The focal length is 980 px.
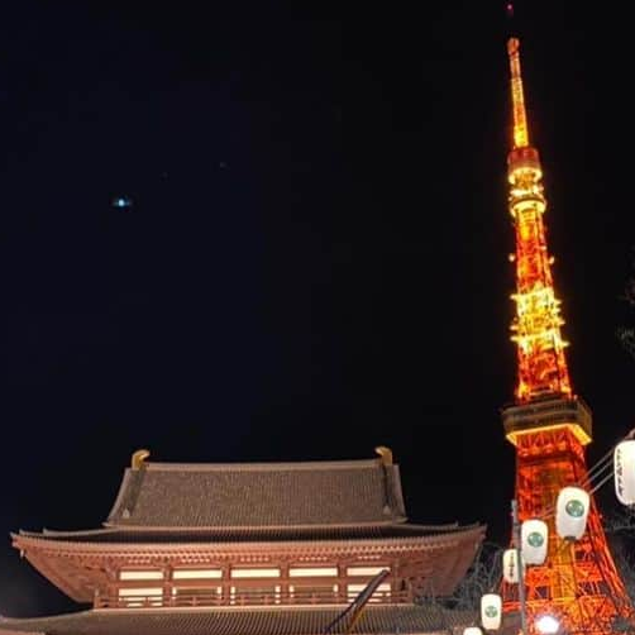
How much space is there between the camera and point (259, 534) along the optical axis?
30178 mm

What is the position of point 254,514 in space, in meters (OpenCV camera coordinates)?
(-2.12, 6.69, 32.66)

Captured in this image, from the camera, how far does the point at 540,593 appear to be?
2987cm

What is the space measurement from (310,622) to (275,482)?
8.24 m

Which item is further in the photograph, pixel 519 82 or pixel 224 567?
pixel 519 82

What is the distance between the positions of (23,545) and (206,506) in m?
6.49

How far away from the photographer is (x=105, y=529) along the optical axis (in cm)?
3104

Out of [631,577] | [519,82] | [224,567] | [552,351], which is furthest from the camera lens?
[519,82]

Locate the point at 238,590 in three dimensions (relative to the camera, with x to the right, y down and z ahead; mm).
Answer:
(-2496, 8610, 30156)

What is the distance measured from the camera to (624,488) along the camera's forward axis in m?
11.6

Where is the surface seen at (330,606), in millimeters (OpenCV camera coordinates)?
(396, 8644, 28493)

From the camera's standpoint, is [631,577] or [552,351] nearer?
[631,577]

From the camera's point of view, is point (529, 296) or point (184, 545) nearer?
point (184, 545)

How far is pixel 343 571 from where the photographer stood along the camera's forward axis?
1184 inches

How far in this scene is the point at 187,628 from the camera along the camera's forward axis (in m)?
27.3

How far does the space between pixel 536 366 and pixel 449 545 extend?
9.74 metres

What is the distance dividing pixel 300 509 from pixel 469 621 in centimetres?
1217

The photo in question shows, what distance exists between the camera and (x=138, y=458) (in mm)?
34951

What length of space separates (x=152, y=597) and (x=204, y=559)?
202 centimetres

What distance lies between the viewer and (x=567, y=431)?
114 feet

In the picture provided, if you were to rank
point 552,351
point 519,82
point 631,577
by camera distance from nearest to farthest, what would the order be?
1. point 631,577
2. point 552,351
3. point 519,82

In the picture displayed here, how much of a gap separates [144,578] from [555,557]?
13.2 metres

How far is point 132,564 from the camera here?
30216 millimetres
